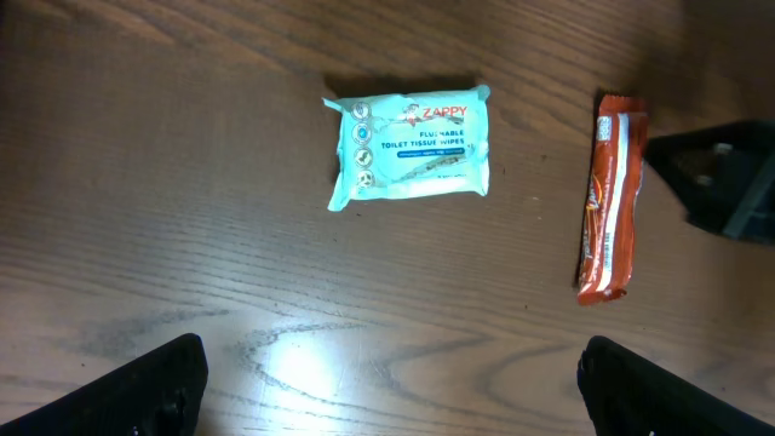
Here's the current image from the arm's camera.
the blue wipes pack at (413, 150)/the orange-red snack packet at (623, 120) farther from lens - The orange-red snack packet
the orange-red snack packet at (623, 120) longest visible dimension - 18 cm
